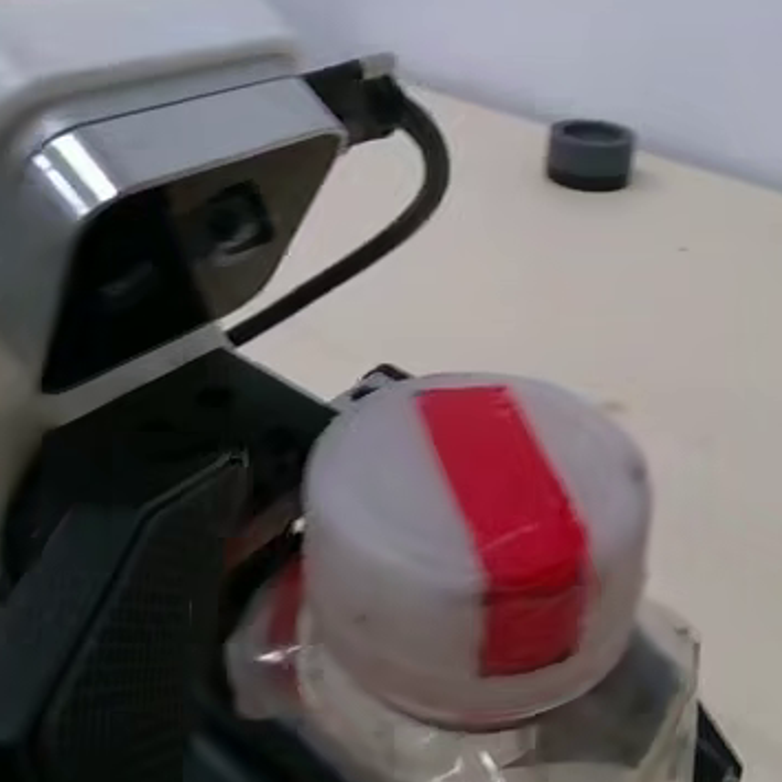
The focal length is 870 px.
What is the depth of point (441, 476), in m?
0.092
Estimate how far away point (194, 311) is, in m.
0.141
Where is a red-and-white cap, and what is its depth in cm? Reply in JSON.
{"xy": [476, 505], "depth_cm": 8.9}
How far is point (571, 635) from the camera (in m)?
0.090
